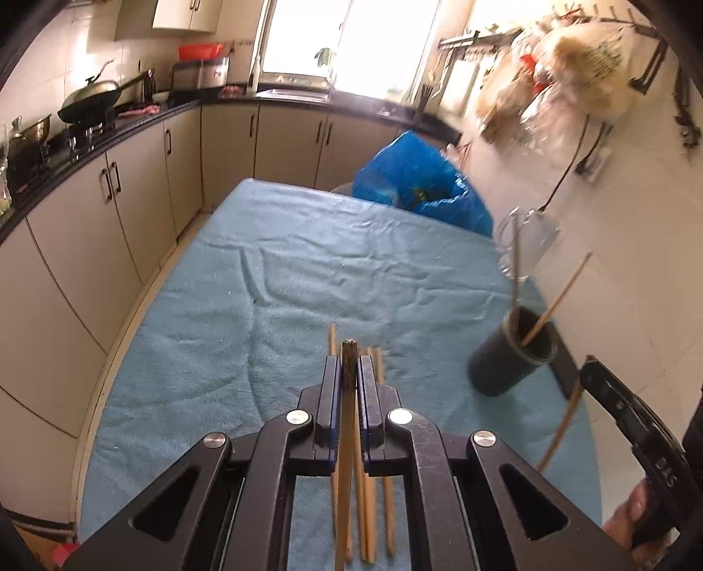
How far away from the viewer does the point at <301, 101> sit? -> 111.1 cm or so.
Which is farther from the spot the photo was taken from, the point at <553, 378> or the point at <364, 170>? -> Probably the point at <364, 170>.
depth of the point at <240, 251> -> Its depth is about 37.9 cm.
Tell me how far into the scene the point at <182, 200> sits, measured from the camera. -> Estimated at 126.3 cm.
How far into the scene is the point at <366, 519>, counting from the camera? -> Estimated at 18.3 cm.
